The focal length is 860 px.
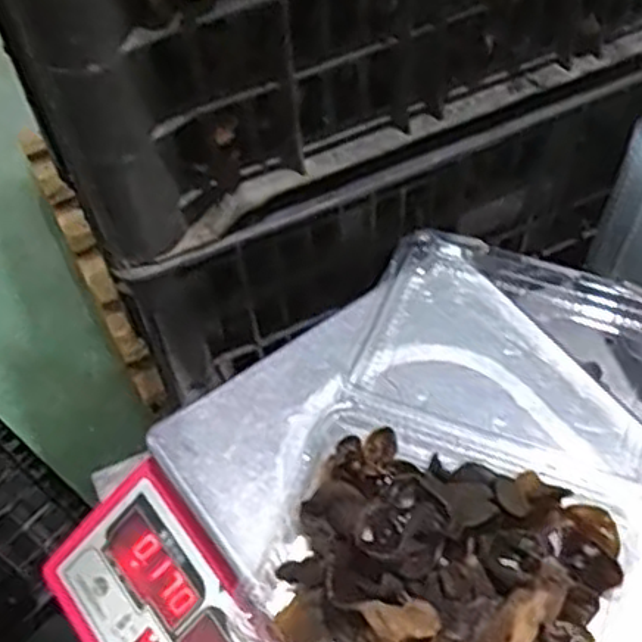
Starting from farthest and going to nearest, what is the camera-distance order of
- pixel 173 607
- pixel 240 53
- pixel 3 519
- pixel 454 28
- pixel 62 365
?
1. pixel 62 365
2. pixel 3 519
3. pixel 173 607
4. pixel 454 28
5. pixel 240 53

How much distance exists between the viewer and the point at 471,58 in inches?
17.30

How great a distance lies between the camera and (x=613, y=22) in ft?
1.522

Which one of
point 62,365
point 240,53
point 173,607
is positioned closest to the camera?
point 240,53

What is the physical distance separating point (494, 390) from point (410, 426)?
2.26 inches

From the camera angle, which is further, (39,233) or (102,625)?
(39,233)

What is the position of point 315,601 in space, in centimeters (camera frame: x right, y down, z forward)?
(-0.2, 13.2, 40.4)

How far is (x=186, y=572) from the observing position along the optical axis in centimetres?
47.0

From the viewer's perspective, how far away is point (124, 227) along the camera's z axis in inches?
16.44

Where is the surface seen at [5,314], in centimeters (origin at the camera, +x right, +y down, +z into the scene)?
(-56.3, -1.1, 156.8)

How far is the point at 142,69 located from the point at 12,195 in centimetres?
146.6

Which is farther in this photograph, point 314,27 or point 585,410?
point 585,410

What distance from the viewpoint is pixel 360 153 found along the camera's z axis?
0.458 meters

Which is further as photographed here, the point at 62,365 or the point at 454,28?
the point at 62,365

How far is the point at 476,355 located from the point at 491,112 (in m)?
0.136

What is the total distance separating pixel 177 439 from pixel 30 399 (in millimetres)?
1169

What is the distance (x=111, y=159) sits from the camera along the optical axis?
1.242ft

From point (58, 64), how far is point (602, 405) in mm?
325

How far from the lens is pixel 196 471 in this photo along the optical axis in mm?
464

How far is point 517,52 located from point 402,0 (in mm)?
92

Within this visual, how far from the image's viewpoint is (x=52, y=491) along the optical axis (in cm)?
76.6

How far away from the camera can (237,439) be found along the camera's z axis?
0.472m

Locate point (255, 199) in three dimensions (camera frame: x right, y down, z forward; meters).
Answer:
(-0.033, -0.062, 0.445)
